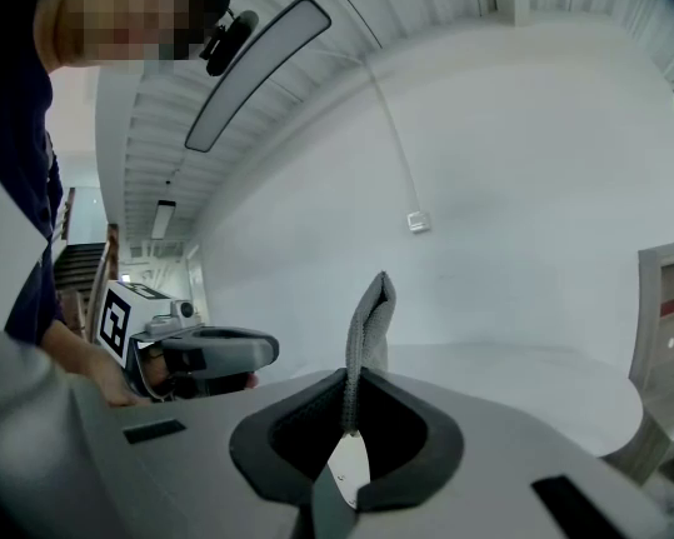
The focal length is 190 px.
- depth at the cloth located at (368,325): 4.4 in
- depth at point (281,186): 53.5 in
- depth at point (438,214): 29.3 in
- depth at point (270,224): 57.5 in
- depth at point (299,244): 50.0 in
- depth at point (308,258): 48.4 in
